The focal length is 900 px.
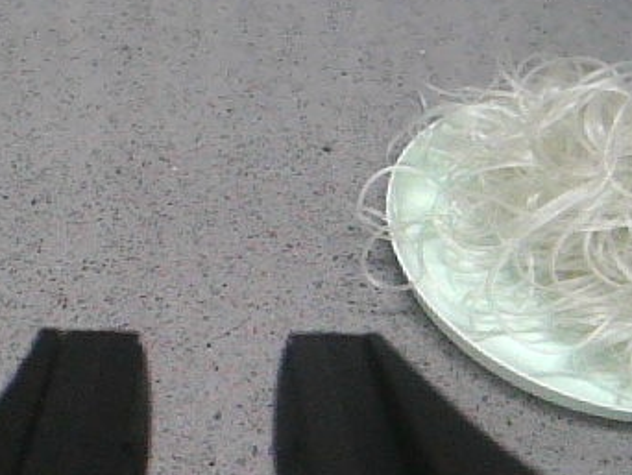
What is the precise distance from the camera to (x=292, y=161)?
1.496 ft

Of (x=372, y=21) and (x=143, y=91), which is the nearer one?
(x=143, y=91)

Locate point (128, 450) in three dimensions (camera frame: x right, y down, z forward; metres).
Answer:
(-0.018, 0.021, 0.089)

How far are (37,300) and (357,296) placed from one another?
0.454 ft

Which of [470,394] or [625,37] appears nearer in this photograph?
[470,394]

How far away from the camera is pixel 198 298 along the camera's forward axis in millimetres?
391

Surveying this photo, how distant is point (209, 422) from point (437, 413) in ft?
0.871

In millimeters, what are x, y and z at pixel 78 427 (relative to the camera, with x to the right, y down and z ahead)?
(-24, 19, 91)

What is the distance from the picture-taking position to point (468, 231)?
407 millimetres

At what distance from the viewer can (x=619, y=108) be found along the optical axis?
14.72 inches

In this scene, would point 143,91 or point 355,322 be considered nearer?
point 355,322

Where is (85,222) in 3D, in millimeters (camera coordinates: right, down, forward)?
(-107, -7, 415)

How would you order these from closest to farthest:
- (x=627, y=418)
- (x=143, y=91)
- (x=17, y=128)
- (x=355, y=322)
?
(x=627, y=418) < (x=355, y=322) < (x=17, y=128) < (x=143, y=91)

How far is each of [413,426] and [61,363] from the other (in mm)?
39

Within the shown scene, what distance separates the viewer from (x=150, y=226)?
418 mm

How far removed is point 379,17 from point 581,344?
0.832 feet

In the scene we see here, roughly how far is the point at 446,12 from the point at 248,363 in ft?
0.943

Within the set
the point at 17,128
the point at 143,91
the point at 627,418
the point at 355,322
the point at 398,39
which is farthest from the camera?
the point at 398,39

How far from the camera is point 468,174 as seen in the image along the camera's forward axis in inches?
16.70

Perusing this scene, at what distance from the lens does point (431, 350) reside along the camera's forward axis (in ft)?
1.263

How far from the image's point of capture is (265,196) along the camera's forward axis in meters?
0.437

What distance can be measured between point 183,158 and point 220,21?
124 millimetres

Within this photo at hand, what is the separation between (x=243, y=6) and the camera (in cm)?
54.8
